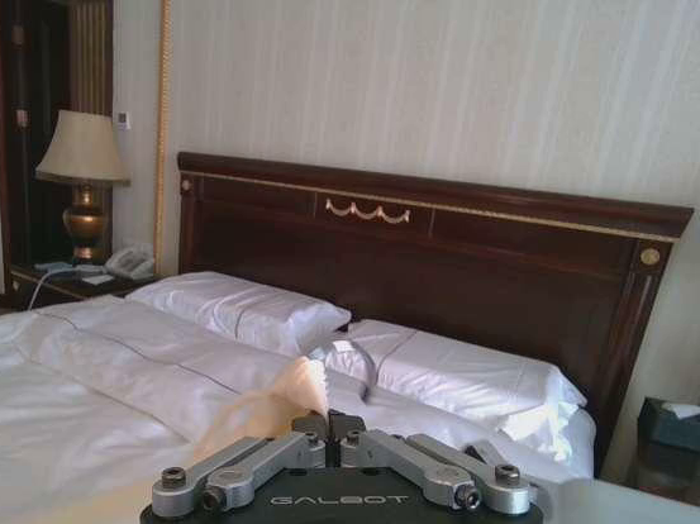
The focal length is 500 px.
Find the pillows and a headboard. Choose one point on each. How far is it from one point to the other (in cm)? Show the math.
Pillows: at (246, 310), depth ≈ 184.1 cm
Headboard: at (460, 253), depth ≈ 172.7 cm
Gap in the image plane ≈ 77.7 cm
Depth gap = 184.1 - 172.7 = 11.4 cm
Distance = √(gap in the image plane² + depth gap²) = √(77.7² + 11.4²) = 78.5 cm
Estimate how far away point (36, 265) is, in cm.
244.0
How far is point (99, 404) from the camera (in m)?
1.17
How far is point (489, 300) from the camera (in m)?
1.71
